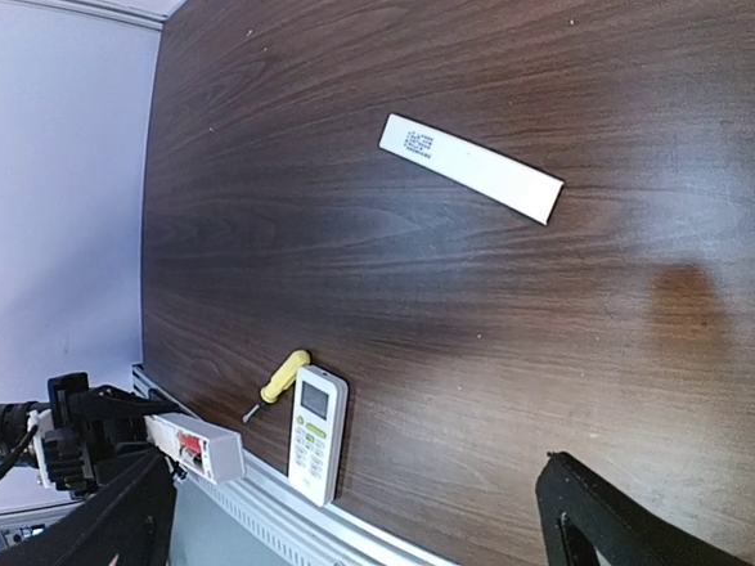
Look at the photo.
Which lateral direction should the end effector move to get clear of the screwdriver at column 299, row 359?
Right.
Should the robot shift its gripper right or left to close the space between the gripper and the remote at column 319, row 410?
Left.
